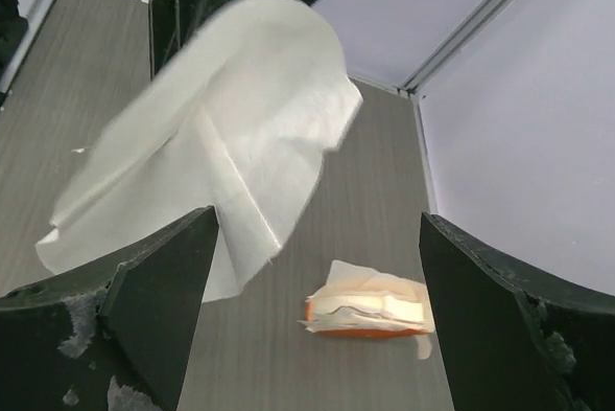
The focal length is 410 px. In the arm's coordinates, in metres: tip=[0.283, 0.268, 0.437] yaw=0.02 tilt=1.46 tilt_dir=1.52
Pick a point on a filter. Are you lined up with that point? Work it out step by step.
Filter: pixel (217, 153)
Going straight down, the gripper lands at: (136, 363)
Offset right in the image ≈ -0.040 m, ignoring height (the point only appears right of the landing spot because of the viewpoint)
Offset up in the image ≈ 0.013 m
Image right, in the arm's axes = (cos(yaw), sin(yaw)) = (cos(0.02), sin(0.02)) = (1.000, 0.020)
Image up, in the arm's axes = (-sin(yaw), cos(yaw)) = (-0.020, 1.000)
Move = offset right × image right + offset up × image up = -0.040 × (1.000, 0.020) + 0.013 × (-0.020, 1.000) = (-0.040, 0.012) m
New position = tip + move = (0.283, 0.268) + (-0.040, 0.012) = (0.243, 0.280) m
Length of the move = √((-0.040)² + 0.012²) = 0.042 m
Lined up (within 0.02 m)? 0.042 ≥ 0.02, so no
